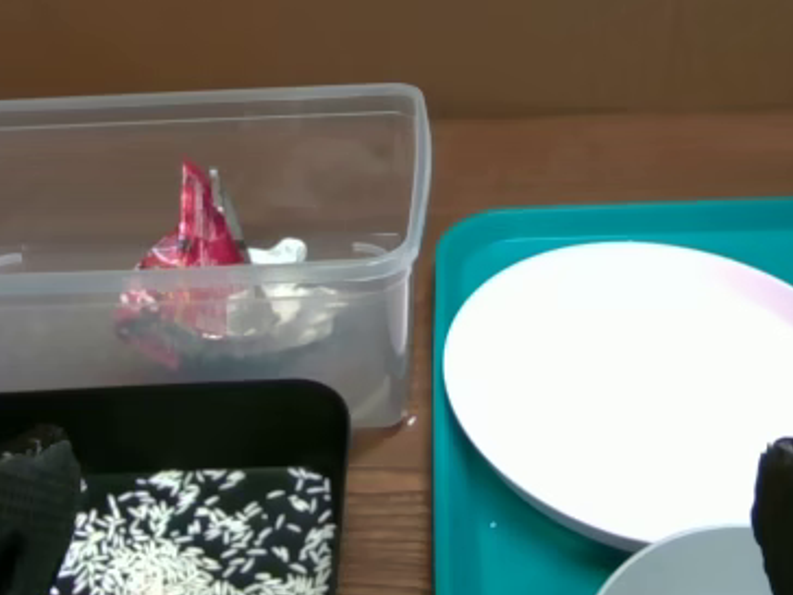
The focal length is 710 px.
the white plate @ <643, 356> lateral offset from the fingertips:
Right: 10.7 centimeters.
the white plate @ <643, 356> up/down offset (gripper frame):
Down: 13.8 centimeters.
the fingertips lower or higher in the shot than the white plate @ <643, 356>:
Lower.
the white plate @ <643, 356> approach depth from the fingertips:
20.5 centimeters.
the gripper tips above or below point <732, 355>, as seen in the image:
Below.
